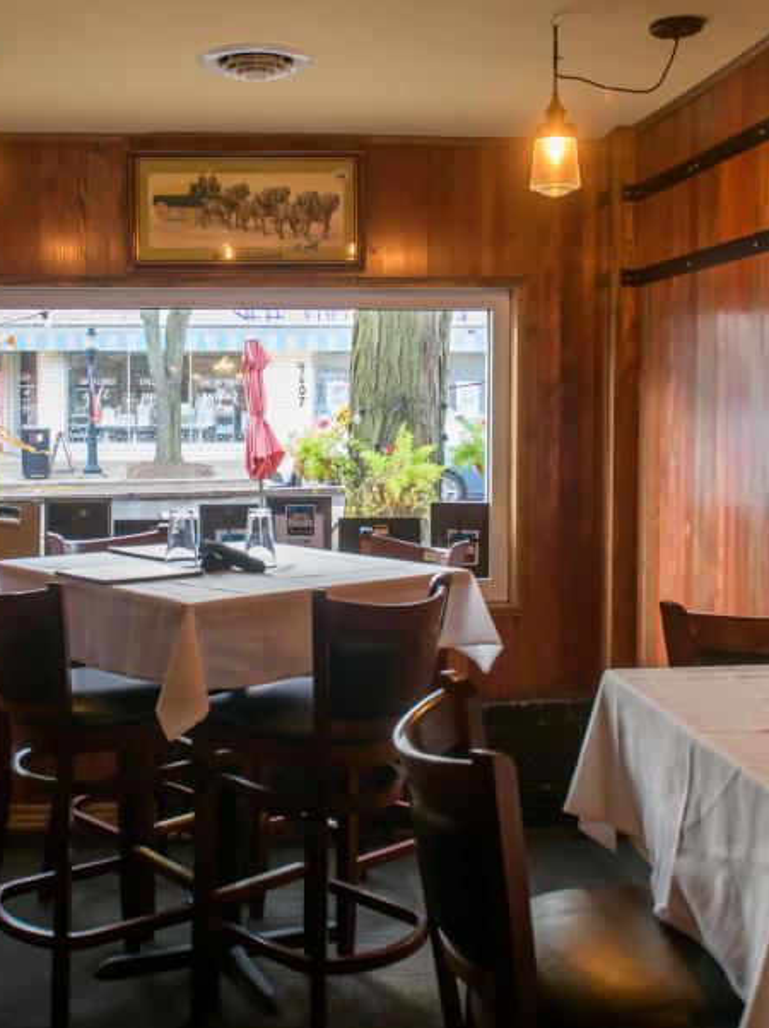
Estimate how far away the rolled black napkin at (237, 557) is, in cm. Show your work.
Edge pixels: (199, 560), (264, 562)
True size ≈ 16.7 cm
Size in the image = √((264 - 199)² + (562 - 560)²) = 65 px
Focal length ≈ 1380 px
Depth = focal length × true size / size in the image = 1380 × 16.7 / 65 = 354.6 cm
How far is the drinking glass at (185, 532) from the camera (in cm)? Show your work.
Edge pixels: (191, 507), (185, 564)
True size ≈ 15.3 cm
Size in the image = √((191 - 185)² + (564 - 507)²) = 57 px
Depth = focal length × true size / size in the image = 1380 × 15.3 / 57 = 370.4 cm
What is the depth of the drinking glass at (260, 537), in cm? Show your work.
Edge pixels: (262, 506), (264, 566)
True size ≈ 16.2 cm
Size in the image = √((264 - 262)² + (566 - 506)²) = 60 px
Depth = focal length × true size / size in the image = 1380 × 16.2 / 60 = 372.6 cm
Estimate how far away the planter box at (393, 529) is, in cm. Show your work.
Edge pixels: (335, 534), (423, 534)
True size ≈ 31.1 cm
Size in the image = 423 - 335 = 88 px
Depth = focal length × true size / size in the image = 1380 × 31.1 / 88 = 487.7 cm
